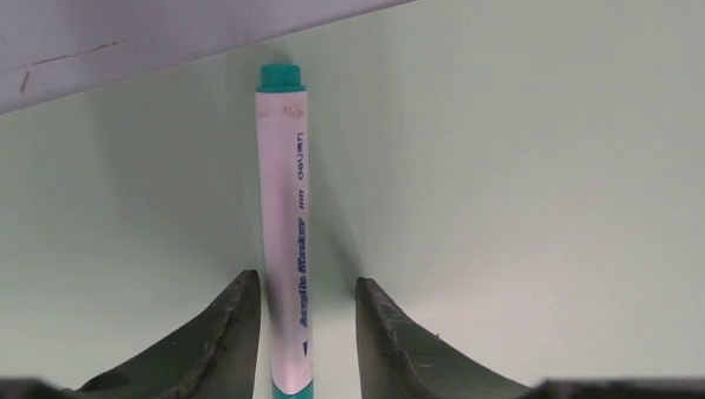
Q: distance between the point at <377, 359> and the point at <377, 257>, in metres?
0.061

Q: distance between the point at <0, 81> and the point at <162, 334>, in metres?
0.084

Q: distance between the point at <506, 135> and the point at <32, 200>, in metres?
0.134

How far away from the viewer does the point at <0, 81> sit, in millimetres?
131

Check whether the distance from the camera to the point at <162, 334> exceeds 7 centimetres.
yes

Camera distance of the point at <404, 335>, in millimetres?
98

